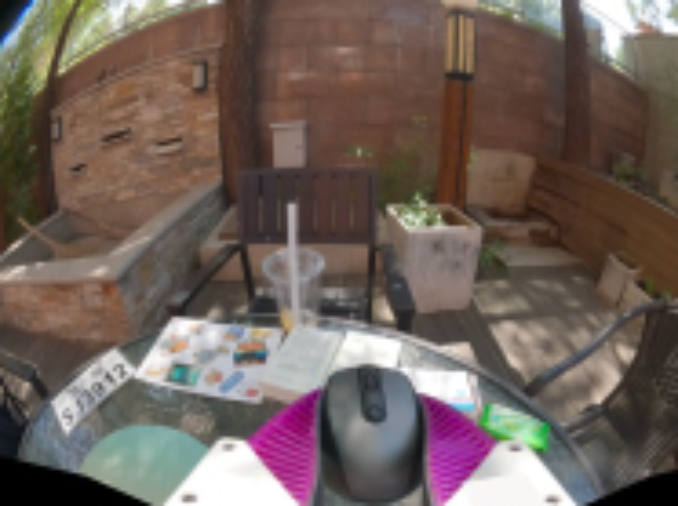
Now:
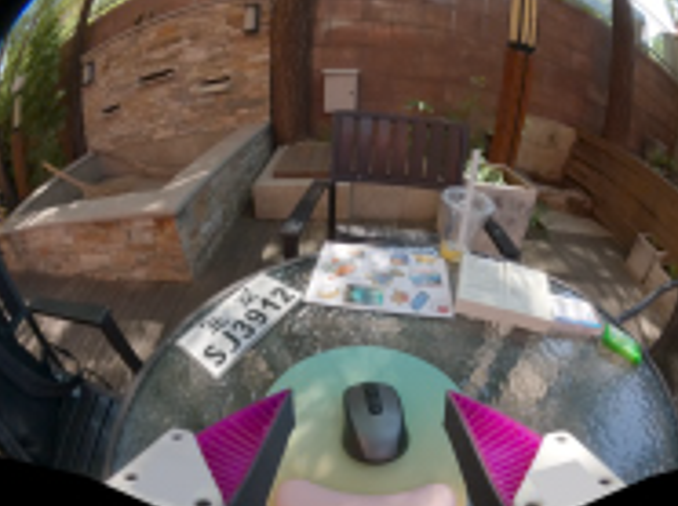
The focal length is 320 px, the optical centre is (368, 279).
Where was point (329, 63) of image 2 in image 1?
[277, 117]
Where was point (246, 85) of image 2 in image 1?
[197, 144]
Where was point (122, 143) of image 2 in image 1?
[88, 203]
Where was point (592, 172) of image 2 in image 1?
[554, 199]
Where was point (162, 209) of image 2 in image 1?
[105, 275]
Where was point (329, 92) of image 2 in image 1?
[278, 148]
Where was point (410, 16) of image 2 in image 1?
[354, 60]
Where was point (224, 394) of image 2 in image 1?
[68, 448]
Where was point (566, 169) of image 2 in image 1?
[528, 199]
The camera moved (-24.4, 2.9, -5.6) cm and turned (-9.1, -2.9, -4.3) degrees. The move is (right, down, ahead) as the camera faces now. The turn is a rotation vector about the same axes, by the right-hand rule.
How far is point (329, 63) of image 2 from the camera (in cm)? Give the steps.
Match in image 1: (277, 117)
Lens distortion: too large to triangulate
Depth ≈ 257.7 cm
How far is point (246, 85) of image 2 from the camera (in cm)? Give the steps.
Match in image 1: (197, 144)
Lens distortion: too large to triangulate
Depth ≈ 247.1 cm
